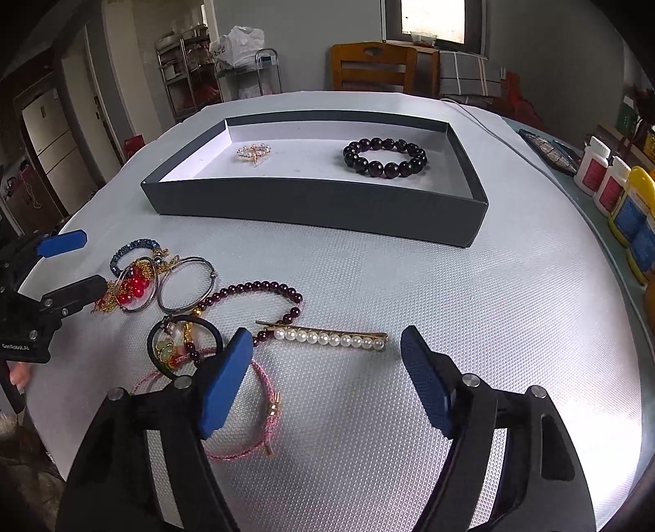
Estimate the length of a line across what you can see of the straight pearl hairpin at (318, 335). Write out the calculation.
Physical span ~ 6.0 cm
Opposite edges: (272, 331), (387, 342)
Span in pixels = sqrt((387 - 272)**2 + (342 - 331)**2) = 116 px
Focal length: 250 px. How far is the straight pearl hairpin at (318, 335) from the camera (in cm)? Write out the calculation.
Depth = focal length * physical span / span in pixels = 250 * 6.0 / 116 = 12.9 cm
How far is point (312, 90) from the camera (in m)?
1.11
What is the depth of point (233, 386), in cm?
7.9
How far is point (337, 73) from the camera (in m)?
0.97
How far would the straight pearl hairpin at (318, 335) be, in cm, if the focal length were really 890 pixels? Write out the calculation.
Depth = focal length * physical span / span in pixels = 890 * 6.0 / 116 = 46.0 cm
